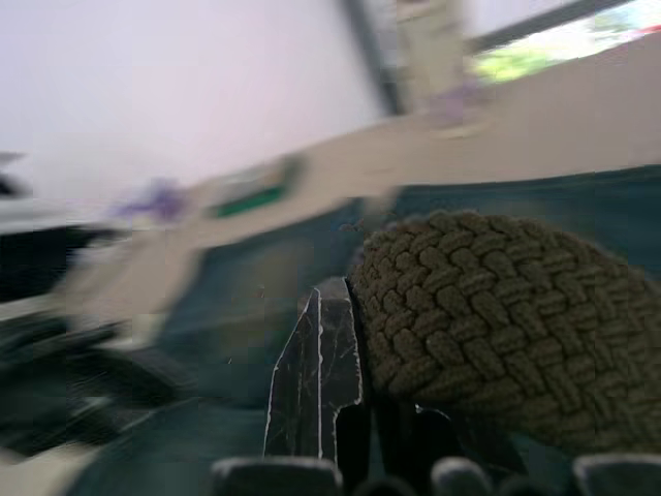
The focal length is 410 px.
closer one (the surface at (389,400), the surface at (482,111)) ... the surface at (389,400)
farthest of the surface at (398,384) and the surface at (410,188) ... the surface at (410,188)
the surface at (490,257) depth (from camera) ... 6.6 centimeters
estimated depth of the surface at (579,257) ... 6.5 centimeters
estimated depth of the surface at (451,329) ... 6.1 centimeters
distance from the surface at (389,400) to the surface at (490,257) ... 2.8 centimeters
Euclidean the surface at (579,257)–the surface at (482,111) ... 48.1 centimeters
